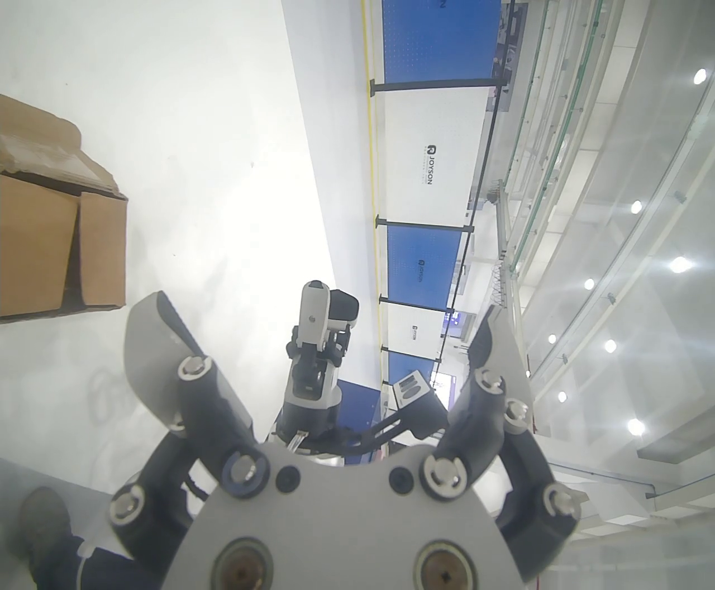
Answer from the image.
The difference in camera distance, the point at [373, 63] minus the point at [227, 332], is 7 ft.
From where the picture was taken, the point at [433, 356] is about 16 ft away.
Of the point at [249, 33] and the point at [442, 340], the shallower in depth is the point at [249, 33].
As the crow flies, the point at [309, 172] to the point at [373, 63] is 9 ft.
Looking through the camera, the point at [415, 341] is about 16 ft away.
The depth of the point at [309, 172] is 2 ft.
The actual distance between the point at [433, 356] and the point at [227, 332] is close to 16 ft.
